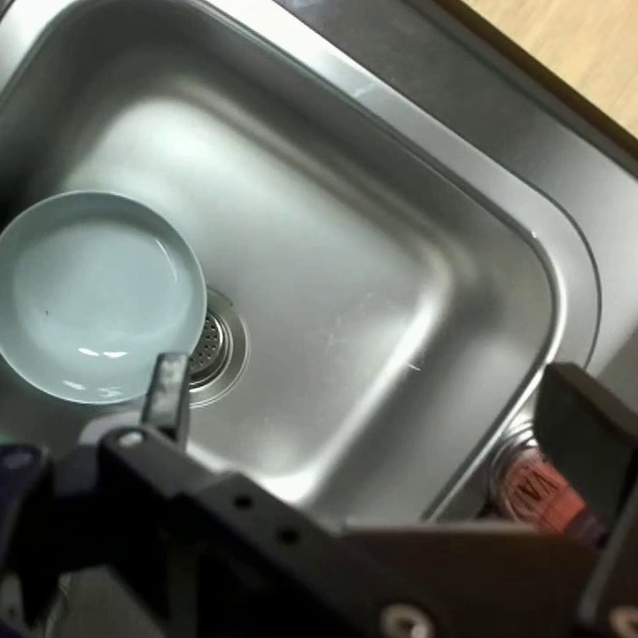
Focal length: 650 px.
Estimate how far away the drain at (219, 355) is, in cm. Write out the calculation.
Actual size ≈ 9.7 cm
Edge pixels: (206, 403), (233, 305)
Apparent size = sqrt((233 - 206)^2 + (403 - 305)^2) = 102 px
Distance from the camera = focal length * actual size / apparent size = 650 * 9.7 / 102 = 61.8 cm
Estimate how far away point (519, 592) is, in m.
0.086
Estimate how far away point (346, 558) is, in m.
0.080
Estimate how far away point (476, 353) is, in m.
0.558
